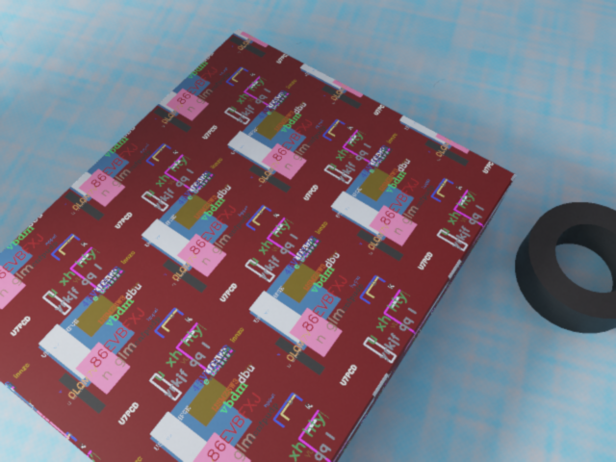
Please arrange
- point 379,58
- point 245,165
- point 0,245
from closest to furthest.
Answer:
point 245,165 → point 0,245 → point 379,58

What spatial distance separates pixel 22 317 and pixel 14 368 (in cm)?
1.8

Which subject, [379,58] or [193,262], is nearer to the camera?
[193,262]

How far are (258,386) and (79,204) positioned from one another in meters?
0.103

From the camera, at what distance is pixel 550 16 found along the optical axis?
338mm

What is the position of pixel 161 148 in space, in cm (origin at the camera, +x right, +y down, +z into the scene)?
(-6.1, -3.4, 24.2)

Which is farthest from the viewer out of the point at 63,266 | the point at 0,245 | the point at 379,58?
the point at 379,58

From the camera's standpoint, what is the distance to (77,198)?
230 mm

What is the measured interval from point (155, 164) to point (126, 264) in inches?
1.79

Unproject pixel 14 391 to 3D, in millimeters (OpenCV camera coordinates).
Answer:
(-99, 54, 195)

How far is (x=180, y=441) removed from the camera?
7.36 inches

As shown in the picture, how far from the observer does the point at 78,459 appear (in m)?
0.225

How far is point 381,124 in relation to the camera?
24.7 cm

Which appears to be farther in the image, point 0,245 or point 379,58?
point 379,58

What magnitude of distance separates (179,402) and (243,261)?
0.055 metres

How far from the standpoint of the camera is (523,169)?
0.943 ft

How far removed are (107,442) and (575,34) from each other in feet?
1.043

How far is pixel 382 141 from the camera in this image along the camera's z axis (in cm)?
24.3

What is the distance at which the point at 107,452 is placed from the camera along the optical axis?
18.5 centimetres

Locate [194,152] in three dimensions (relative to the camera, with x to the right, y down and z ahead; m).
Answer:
(-0.047, -0.033, 0.241)

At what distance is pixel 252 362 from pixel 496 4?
0.265m

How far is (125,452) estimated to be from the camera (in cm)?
18.5
